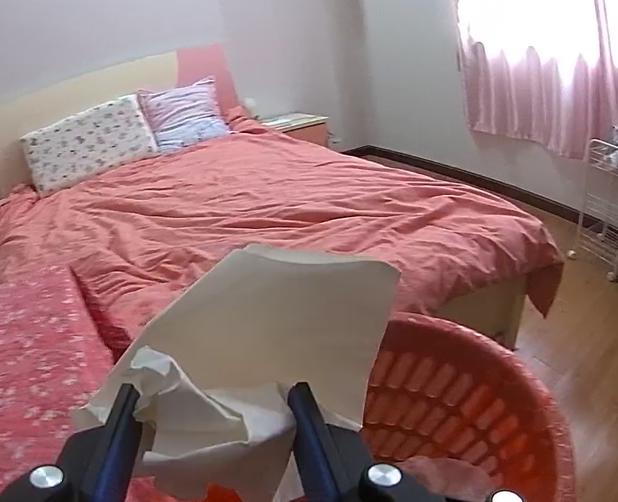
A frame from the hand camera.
1. Point (379,386) is it farther from camera than point (127,73)? Write 1 for yes and 0 for no.
0
2. Can you see the orange basket? Write 1 for yes and 0 for no.
1
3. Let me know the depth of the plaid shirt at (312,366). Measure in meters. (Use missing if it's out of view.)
missing
